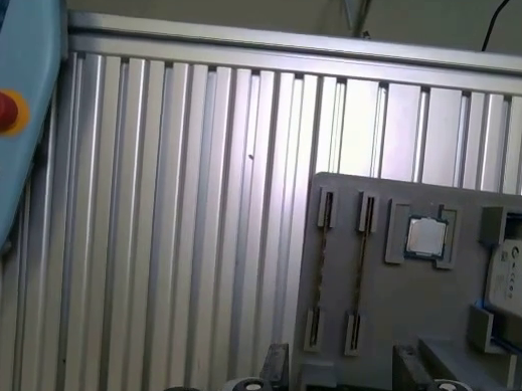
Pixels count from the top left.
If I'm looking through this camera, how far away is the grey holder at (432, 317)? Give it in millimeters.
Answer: around 370 millimeters
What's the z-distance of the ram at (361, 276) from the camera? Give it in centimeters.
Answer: around 36.2 centimeters
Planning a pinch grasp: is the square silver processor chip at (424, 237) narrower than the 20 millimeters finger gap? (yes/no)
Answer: no
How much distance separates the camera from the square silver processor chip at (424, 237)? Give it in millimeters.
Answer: around 354 millimeters
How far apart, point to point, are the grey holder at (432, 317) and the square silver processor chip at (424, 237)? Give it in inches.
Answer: around 3.0 inches
